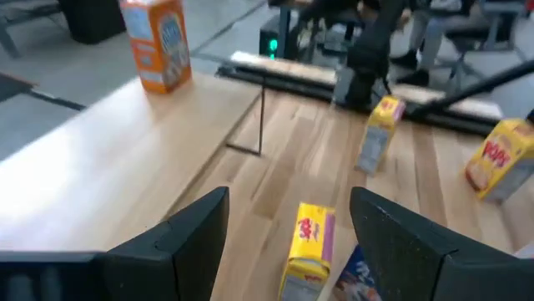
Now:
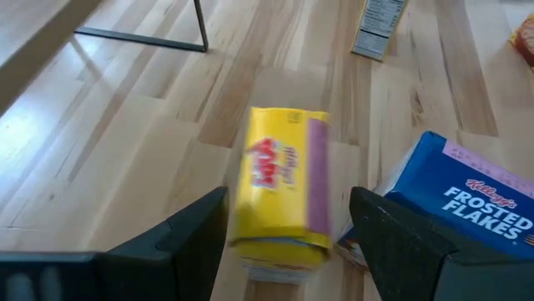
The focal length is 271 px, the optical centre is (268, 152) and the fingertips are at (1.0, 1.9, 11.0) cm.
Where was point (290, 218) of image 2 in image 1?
[314, 252]
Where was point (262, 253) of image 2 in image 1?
[299, 267]
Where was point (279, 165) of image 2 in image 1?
[311, 230]
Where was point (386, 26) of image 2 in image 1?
[375, 156]
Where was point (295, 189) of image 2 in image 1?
[318, 241]
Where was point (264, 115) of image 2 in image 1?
[306, 206]
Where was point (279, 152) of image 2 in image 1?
[312, 225]
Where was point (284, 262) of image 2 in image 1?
[308, 273]
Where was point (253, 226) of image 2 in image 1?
[297, 253]
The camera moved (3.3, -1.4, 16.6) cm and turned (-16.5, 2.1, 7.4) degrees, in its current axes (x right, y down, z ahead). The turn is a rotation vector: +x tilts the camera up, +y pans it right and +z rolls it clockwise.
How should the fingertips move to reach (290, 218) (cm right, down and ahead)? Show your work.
Same point in image 1: (314, 252)
Lens distortion: small
With the camera's turn undone = (314, 252) rotated by (16.5, -2.1, -7.4) degrees = (308, 164)
Shift in y = 164 - 218 = -54 px
Pixels from centre = 164 - 152 = 12 px
Depth = (focal length * move down - pixels from centre * move ahead) / shift = (271 * (-1.4) - 12 * 16.6) / (-54) = (-379.4 - 199.2) / (-54) = -578.6 / (-54) = 10.7 cm
Right of the camera = (x - centre x) * depth / focal length = (290 - 268) * 10.7 / 271 = 0.9 cm
Down from the camera = (y - centre y) * depth / focal length = (218 - 152) * 10.7 / 271 = 2.6 cm
From the fingertips = (right, down, depth) - fingertips = (0.9, 2.6, 10.7) - (1.0, 1.9, 11.0) = (-0.1, 0.7, -0.3) cm
Between the fingers? yes
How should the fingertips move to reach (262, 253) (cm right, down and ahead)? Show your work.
Same point in image 1: (299, 267)
Lens distortion: small
With the camera's turn undone = (299, 267) rotated by (16.5, -2.1, -7.4) degrees = (296, 179)
Shift in y = 179 - 253 = -74 px
Pixels from centre = 179 - 152 = 27 px
Depth = (focal length * move down - pixels from centre * move ahead) / shift = (271 * (-1.4) - 27 * 16.6) / (-74) = (-379.4 - 448.2) / (-74) = -827.6 / (-74) = 11.2 cm
Right of the camera = (x - centre x) * depth / focal length = (262 - 268) * 11.2 / 271 = -0.2 cm
Down from the camera = (y - centre y) * depth / focal length = (253 - 152) * 11.2 / 271 = 4.2 cm
From the fingertips = (right, down, depth) - fingertips = (-0.2, 4.2, 11.2) - (1.0, 1.9, 11.0) = (-1.2, 2.3, 0.2) cm
Between the fingers? no
